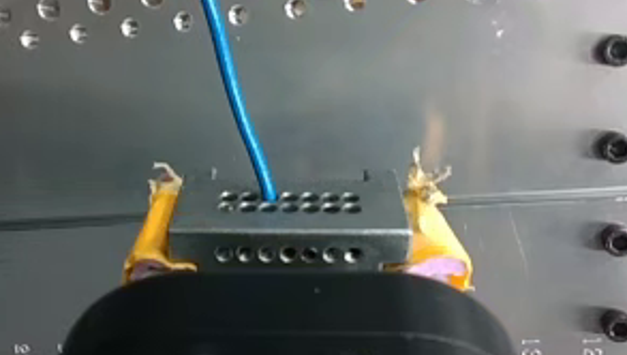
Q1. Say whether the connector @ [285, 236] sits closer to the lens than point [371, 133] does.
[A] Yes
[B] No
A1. A

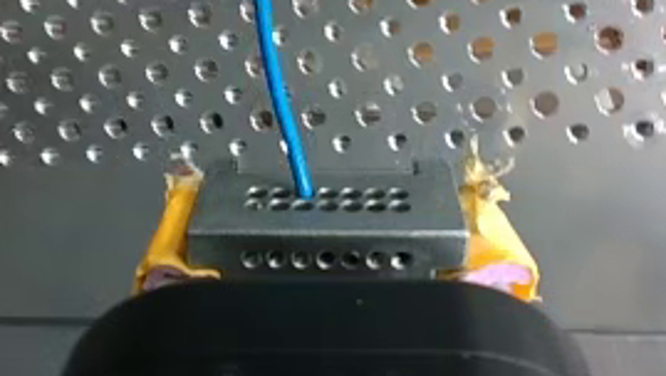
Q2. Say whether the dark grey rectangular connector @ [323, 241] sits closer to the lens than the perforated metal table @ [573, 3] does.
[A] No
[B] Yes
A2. B

